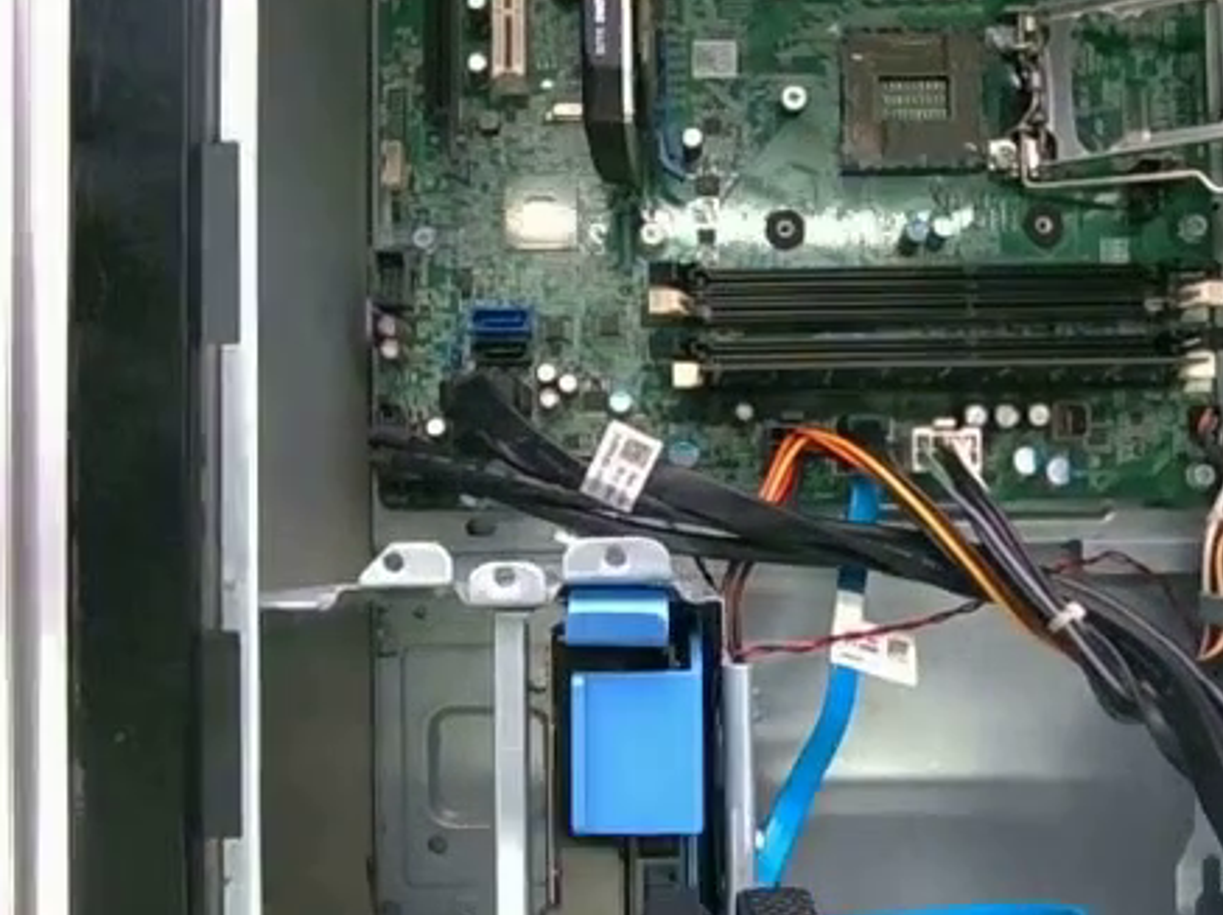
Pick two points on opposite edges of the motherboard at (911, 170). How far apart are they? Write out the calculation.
Actual span: about 23.5 cm
Edges: (376, 170), (1202, 170)
Span in the image = 1202 - 376 = 826 px
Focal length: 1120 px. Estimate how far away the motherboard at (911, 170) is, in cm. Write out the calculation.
Distance = focal length * actual span / span in the image = 1120 * 23.5 / 826 = 31.9 cm
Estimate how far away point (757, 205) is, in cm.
32.6
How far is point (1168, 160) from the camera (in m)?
0.311
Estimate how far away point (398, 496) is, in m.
0.324
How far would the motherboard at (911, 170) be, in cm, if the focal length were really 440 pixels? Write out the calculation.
Distance = focal length * actual span / span in the image = 440 * 23.5 / 826 = 12.5 cm
